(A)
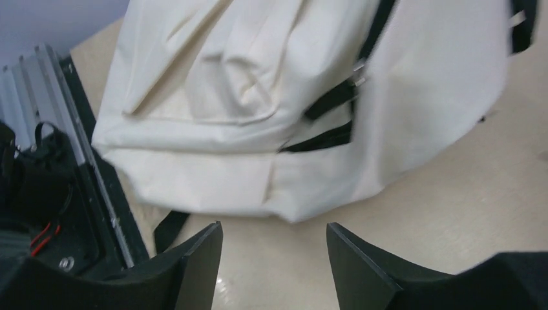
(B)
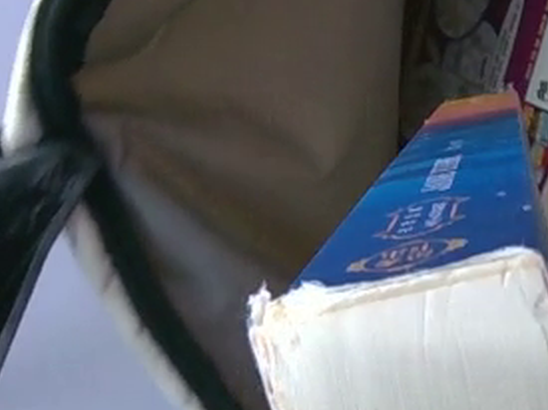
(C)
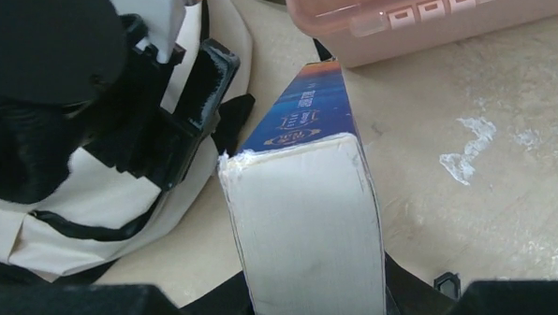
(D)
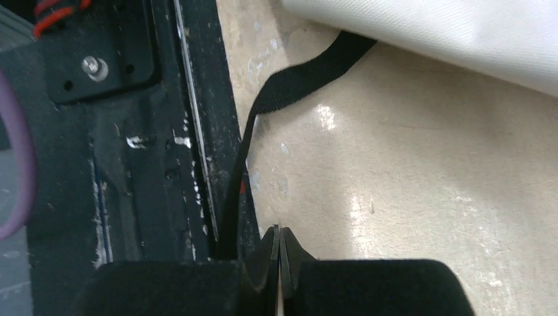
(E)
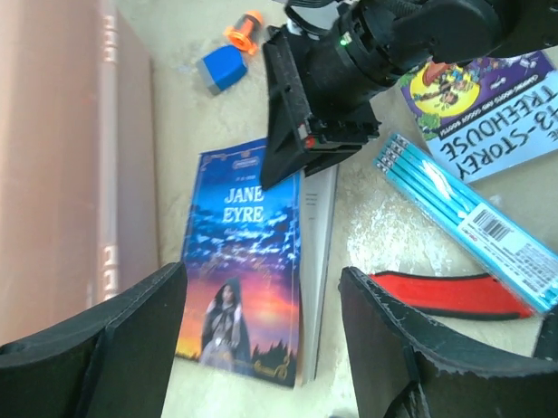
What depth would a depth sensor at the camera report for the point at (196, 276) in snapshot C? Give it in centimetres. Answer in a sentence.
The point at (196, 276) in snapshot C sits 39.9cm from the camera.
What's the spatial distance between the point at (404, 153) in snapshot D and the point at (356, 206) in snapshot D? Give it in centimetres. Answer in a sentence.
The point at (404, 153) in snapshot D and the point at (356, 206) in snapshot D are 3.9cm apart.
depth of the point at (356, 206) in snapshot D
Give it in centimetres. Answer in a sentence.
The camera is separated from the point at (356, 206) in snapshot D by 15.7cm.
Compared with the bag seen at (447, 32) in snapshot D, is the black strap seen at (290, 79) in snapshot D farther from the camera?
yep
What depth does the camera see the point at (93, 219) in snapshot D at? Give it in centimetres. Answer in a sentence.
The point at (93, 219) in snapshot D appears at a camera distance of 16.9cm.
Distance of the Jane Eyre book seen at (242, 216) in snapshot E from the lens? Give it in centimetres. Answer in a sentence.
Measured from the camera, the Jane Eyre book seen at (242, 216) in snapshot E is 36.8cm away.
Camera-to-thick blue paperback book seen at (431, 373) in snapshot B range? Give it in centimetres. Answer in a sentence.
The distance between the lens and the thick blue paperback book seen at (431, 373) in snapshot B is 6.8cm.
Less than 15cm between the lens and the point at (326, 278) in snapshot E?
nope
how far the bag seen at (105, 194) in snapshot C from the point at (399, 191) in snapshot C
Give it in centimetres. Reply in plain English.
Straight-line distance, the bag seen at (105, 194) in snapshot C to the point at (399, 191) in snapshot C: 27.5cm.
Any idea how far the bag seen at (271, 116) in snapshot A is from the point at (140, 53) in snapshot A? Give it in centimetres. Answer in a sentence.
distance from the bag seen at (271, 116) in snapshot A to the point at (140, 53) in snapshot A is roughly 17.3cm
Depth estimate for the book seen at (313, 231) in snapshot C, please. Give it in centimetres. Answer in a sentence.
Seen from the camera, the book seen at (313, 231) in snapshot C lies at a depth of 7.2cm.
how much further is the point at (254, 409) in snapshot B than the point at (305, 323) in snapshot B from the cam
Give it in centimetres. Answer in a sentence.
The camera's distance to the point at (254, 409) in snapshot B is greater than its distance to the point at (305, 323) in snapshot B by 19.4cm.
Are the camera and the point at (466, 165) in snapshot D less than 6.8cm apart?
nope
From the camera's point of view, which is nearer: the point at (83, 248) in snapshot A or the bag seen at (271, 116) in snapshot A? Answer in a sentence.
Of the two, the point at (83, 248) in snapshot A and the bag seen at (271, 116) in snapshot A, the one nearest the camera is the bag seen at (271, 116) in snapshot A.
